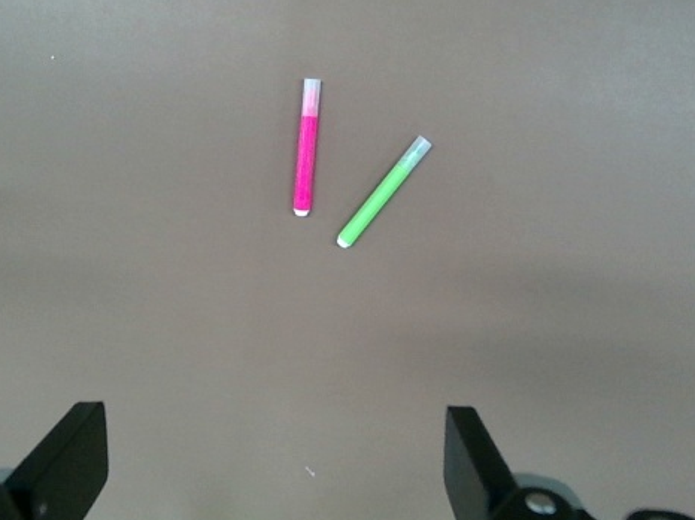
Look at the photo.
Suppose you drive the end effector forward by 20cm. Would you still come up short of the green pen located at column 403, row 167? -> Yes
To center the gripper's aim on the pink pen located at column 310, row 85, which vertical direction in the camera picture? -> Up
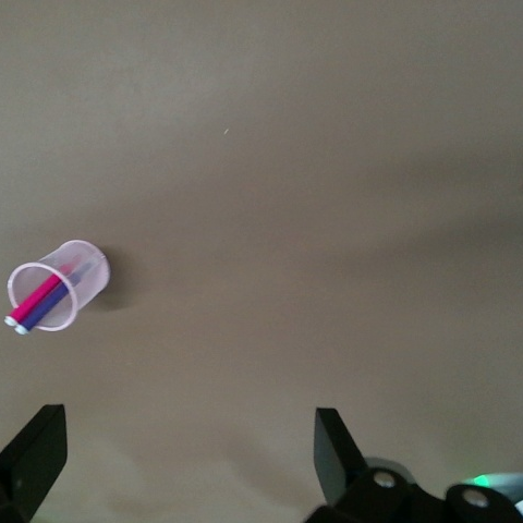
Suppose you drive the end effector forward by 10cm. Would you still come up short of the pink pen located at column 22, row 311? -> Yes
